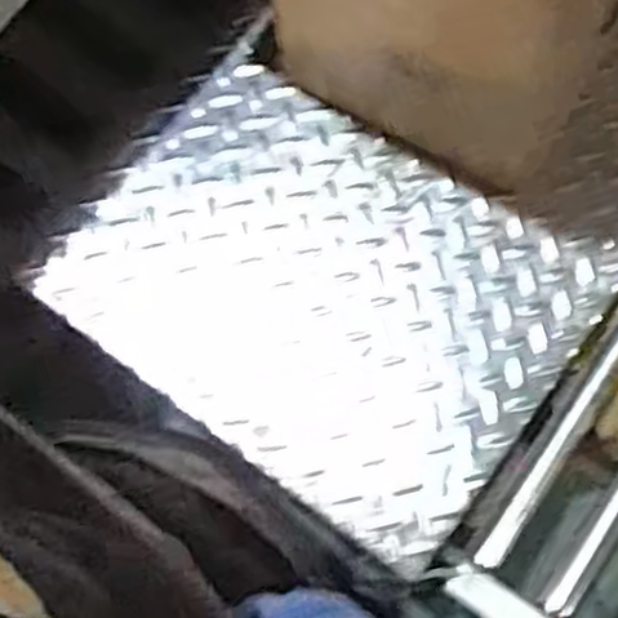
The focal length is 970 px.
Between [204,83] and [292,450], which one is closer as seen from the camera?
[292,450]

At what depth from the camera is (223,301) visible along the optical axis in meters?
0.950

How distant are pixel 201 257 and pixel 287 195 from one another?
103 millimetres

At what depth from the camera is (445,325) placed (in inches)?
36.43

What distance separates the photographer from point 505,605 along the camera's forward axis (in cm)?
88.4

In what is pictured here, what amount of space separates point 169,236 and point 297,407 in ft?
0.689

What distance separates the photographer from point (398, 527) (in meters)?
0.889

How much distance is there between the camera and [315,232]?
3.133 feet

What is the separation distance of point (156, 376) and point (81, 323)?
0.089m

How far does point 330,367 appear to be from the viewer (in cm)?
92.5

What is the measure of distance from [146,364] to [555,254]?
1.346 feet

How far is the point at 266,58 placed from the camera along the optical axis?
994 millimetres

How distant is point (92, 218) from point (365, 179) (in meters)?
0.270

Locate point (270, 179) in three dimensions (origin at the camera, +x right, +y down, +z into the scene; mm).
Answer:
(-38, -127, 967)

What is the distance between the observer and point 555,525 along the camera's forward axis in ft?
4.152

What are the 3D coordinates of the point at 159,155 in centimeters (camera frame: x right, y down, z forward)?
(-14.8, -15.2, 97.8)

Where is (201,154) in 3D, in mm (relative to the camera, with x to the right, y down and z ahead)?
(-106, -154, 979)

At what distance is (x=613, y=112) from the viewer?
0.965m

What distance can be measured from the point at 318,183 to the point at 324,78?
108 mm
